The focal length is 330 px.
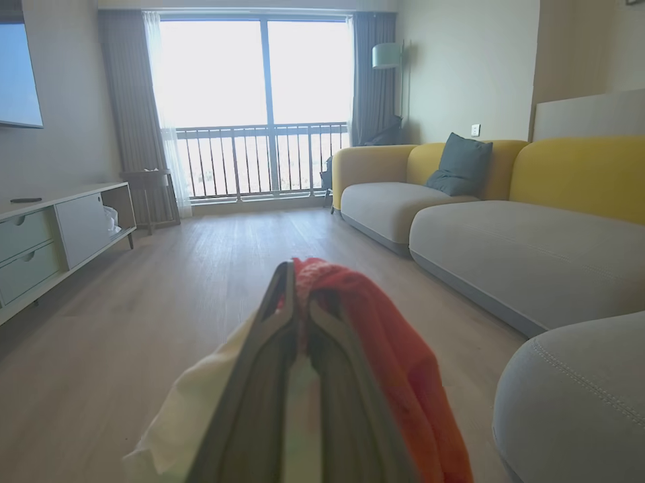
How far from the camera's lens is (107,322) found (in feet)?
4.447

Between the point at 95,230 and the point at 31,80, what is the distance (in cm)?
89.9

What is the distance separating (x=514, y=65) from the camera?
1.961 metres

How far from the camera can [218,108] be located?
329.1 centimetres

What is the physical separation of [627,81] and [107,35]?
3.741m

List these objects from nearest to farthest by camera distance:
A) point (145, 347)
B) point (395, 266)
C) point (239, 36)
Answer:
point (145, 347) → point (395, 266) → point (239, 36)

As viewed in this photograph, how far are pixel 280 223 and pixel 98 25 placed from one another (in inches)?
92.11

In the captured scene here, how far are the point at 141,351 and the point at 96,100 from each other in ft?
7.960

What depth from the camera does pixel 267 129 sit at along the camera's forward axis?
3469mm

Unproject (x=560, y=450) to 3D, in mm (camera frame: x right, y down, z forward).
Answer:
(342, 301, 476)

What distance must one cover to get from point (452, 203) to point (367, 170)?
4.176 feet

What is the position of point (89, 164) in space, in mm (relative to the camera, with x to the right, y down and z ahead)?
(-1770, -589, 2395)

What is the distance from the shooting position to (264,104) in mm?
3377

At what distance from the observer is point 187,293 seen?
5.261 ft

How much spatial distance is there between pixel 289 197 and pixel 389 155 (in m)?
1.293

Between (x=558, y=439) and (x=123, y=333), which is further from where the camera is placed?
(x=123, y=333)

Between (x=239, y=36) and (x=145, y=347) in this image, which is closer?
(x=145, y=347)

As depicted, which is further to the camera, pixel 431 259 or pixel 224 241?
pixel 224 241

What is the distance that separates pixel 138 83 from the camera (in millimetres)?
2876

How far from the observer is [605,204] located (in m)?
1.282

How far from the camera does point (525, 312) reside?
106.5cm

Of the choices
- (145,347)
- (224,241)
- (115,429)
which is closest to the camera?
(115,429)

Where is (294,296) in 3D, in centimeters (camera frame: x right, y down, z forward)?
(-0.7, 1.4, 8.5)
